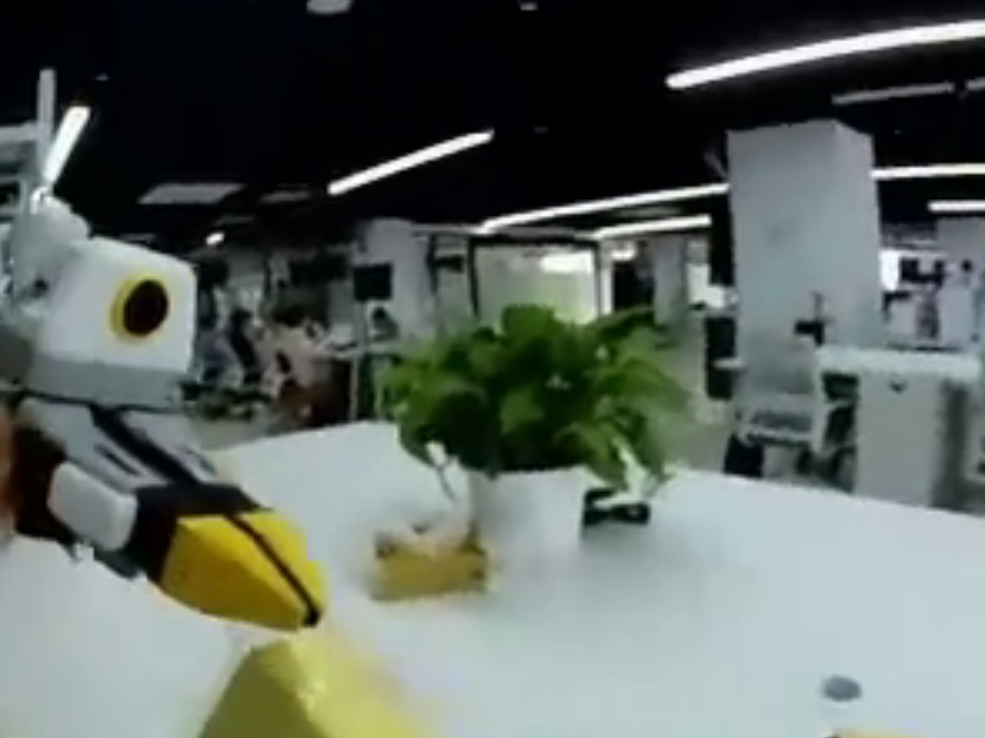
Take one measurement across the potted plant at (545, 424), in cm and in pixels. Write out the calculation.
True span: about 27.8 cm
Edge pixels: (459, 464), (666, 370)
Apparent span = sqrt((666 - 459)^2 + (464 - 370)^2) = 227 px
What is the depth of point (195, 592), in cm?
21.3
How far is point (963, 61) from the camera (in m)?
3.250
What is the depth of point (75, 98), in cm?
374.5
